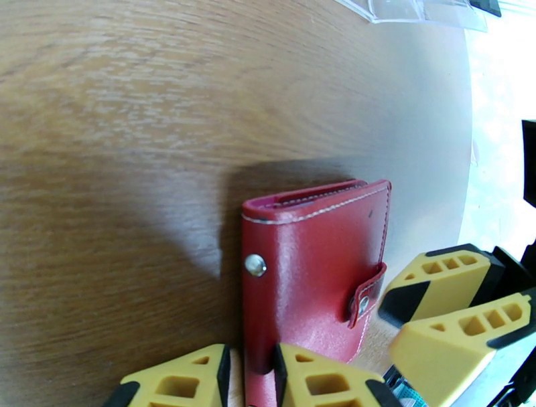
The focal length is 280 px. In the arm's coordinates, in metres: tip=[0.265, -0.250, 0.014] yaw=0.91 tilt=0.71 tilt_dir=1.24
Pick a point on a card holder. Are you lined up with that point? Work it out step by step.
Card holder: at (311, 268)
Where the gripper would land if lowered vertically: (263, 349)
Gap right in the image: about 0.013 m
Gap up in the image: about 0.030 m
Image right, in the arm's axes = (cos(yaw), sin(yaw)) = (cos(0.91), sin(0.91)) = (0.614, 0.790)
Image up, in the arm's axes = (-sin(yaw), cos(yaw)) = (-0.790, 0.614)
Move = gap right * image right + gap up * image up = 0.013 * (0.614, 0.790) + 0.030 * (-0.790, 0.614) = (-0.016, 0.029) m
New position = tip + move = (0.265, -0.250) + (-0.016, 0.029) = (0.249, -0.221) m
Distance to move = sqrt((-0.016)^2 + 0.029^2) = 0.033 m
Lined up (within 0.02 m)? 0.033 >= 0.02, so no
